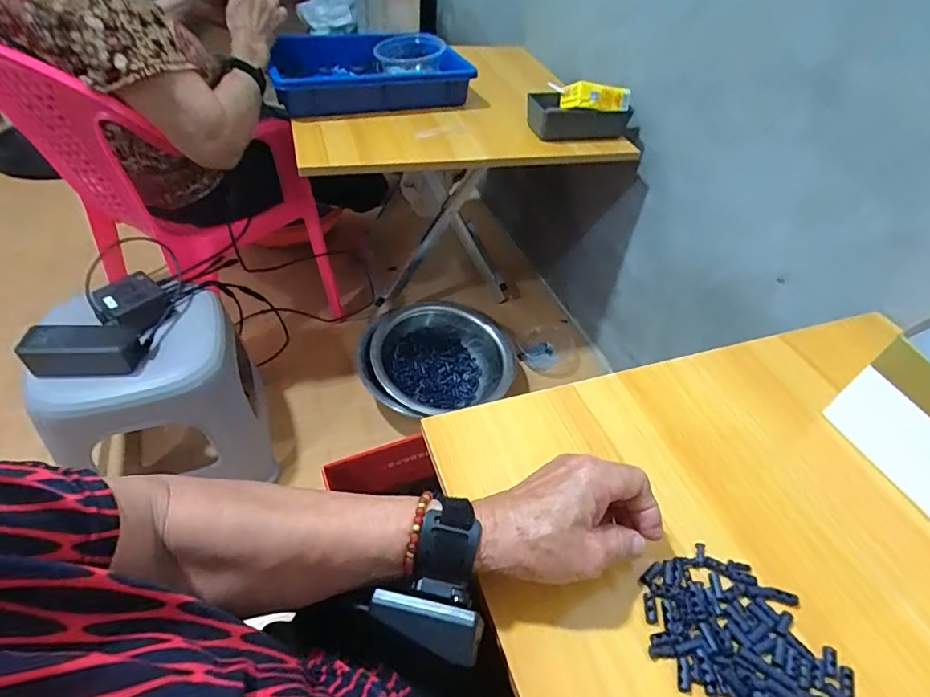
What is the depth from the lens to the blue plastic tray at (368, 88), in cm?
93.9
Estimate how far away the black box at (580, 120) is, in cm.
92.4
